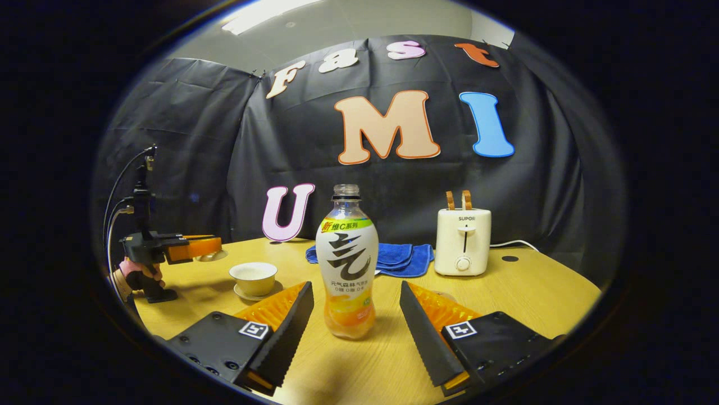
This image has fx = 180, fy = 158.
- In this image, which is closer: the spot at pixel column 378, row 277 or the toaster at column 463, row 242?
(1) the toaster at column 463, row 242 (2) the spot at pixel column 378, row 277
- (1) the toaster at column 463, row 242
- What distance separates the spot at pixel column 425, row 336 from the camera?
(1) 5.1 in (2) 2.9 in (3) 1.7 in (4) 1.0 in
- (2) 2.9 in
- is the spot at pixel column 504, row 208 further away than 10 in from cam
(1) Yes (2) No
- (1) Yes
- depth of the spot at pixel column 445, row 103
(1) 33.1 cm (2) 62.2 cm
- (2) 62.2 cm
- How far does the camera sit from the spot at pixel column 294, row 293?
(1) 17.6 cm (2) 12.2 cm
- (2) 12.2 cm
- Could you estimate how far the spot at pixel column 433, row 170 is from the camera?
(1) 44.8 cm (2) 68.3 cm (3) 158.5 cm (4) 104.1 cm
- (2) 68.3 cm
